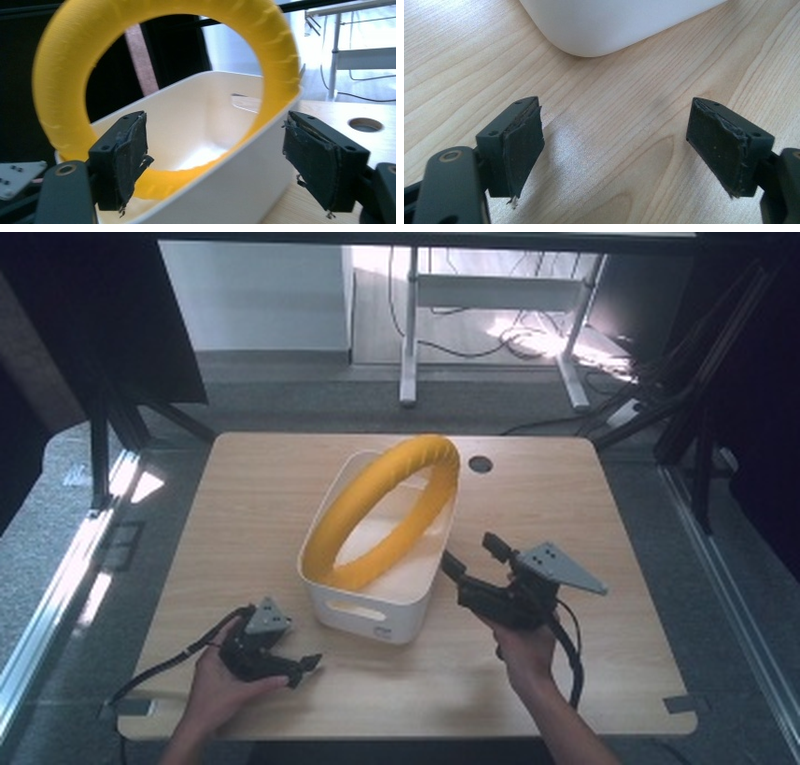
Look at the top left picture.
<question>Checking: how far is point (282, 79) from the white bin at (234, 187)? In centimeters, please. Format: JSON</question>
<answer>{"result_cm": 11.8}</answer>
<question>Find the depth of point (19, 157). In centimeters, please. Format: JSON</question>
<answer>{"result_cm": 99.1}</answer>
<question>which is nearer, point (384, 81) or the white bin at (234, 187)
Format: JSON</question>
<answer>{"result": "white bin at (234, 187)"}</answer>
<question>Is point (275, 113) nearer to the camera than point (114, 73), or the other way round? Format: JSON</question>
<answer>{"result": "point (275, 113)"}</answer>
